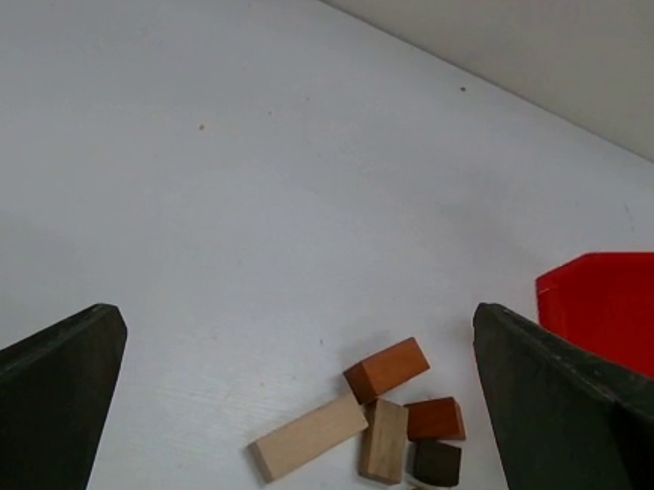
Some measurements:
Suppose a haze effect is added that grows stronger toward the top of the picture; which of the orange-brown block at column 385, row 369 or the small dark brown block at column 437, row 462 looks hazier? Answer in JSON. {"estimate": "the orange-brown block"}
Pulling the small dark brown block at column 437, row 462 to centre it in the picture: is the trailing edge its right or left side? Answer in JSON. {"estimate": "right"}
